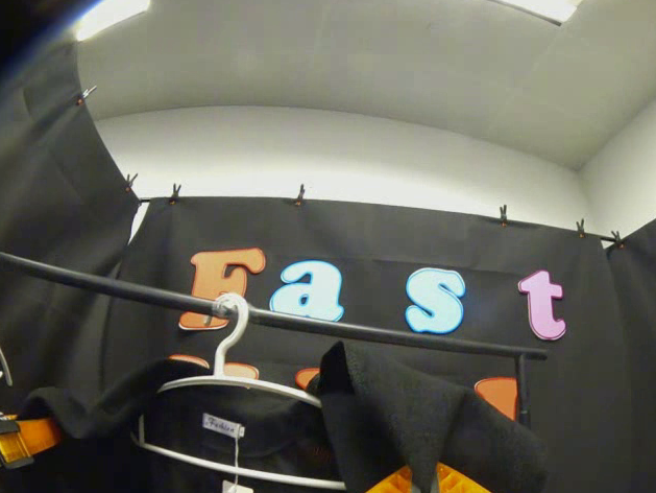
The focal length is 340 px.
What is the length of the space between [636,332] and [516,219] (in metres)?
0.74

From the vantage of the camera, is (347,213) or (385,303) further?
(347,213)

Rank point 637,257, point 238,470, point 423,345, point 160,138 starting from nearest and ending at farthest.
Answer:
point 238,470 < point 423,345 < point 637,257 < point 160,138

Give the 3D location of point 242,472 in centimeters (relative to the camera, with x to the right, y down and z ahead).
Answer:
(-9.7, 22.4, 23.7)

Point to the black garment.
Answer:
[415, 411]

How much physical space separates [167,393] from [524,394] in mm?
463

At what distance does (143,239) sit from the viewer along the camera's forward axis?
1.24 meters

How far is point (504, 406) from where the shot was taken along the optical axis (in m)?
0.79

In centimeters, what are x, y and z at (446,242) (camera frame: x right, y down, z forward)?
(43.3, -2.2, 117.5)

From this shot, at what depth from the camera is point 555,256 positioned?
1.10 metres

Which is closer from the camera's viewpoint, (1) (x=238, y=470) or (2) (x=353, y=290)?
(1) (x=238, y=470)

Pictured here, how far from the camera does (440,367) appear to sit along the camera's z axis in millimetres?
902

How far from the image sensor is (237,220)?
1295 mm

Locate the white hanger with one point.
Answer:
(224,379)

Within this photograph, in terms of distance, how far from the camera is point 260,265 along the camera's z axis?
1144 mm

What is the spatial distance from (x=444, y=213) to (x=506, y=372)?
733mm

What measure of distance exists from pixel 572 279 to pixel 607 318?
228 millimetres

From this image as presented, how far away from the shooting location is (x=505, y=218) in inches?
48.98

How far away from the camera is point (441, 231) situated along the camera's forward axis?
1.21 metres
